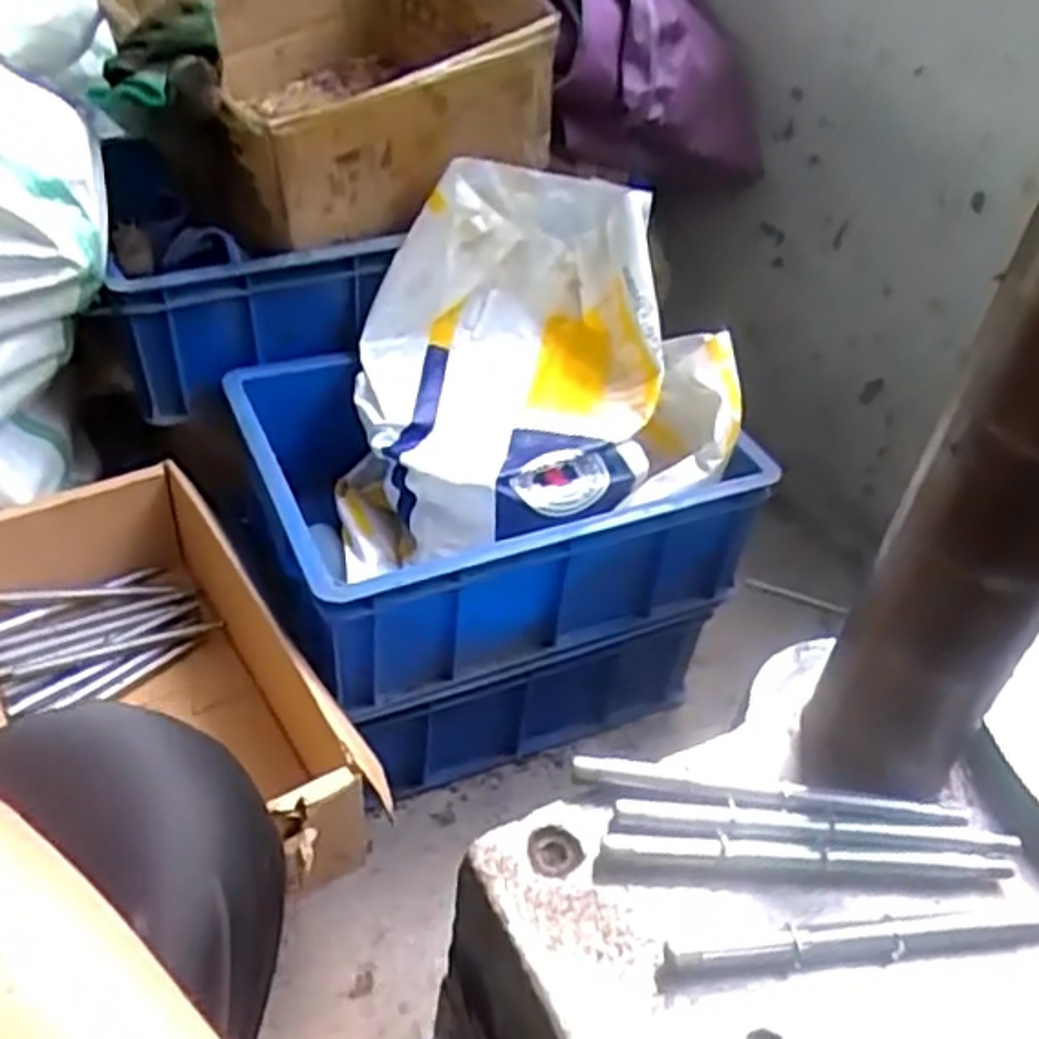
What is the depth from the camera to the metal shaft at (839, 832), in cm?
41.5
